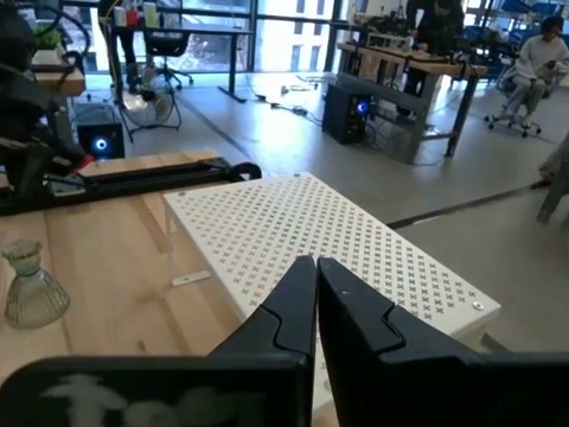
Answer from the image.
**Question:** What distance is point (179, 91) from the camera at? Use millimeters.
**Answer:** about 4716 millimeters

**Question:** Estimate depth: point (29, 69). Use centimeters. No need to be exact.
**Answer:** about 49 centimeters

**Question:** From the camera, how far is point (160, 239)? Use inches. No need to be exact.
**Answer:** about 25 inches

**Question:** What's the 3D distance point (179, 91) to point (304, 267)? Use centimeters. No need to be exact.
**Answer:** about 503 centimeters

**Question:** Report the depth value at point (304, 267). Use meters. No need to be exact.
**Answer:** about 0.10 meters

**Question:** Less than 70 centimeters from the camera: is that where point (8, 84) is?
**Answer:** yes

